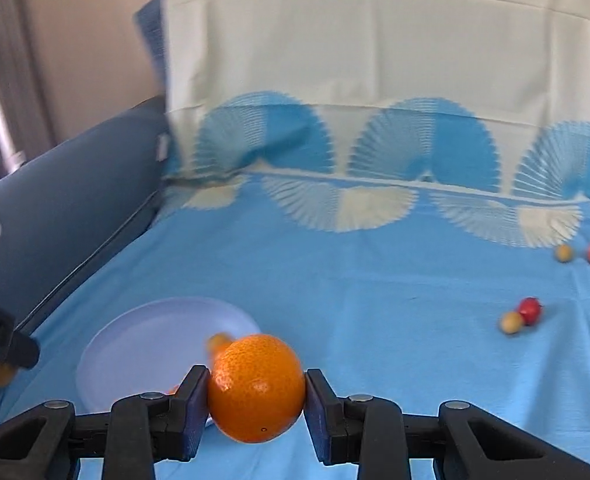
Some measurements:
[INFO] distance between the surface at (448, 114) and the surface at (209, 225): 43.6 cm
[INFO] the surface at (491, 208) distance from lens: 64.8 cm
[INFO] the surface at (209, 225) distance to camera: 67.2 cm
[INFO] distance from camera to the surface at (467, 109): 67.6 cm
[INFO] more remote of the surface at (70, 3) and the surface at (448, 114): the surface at (70, 3)
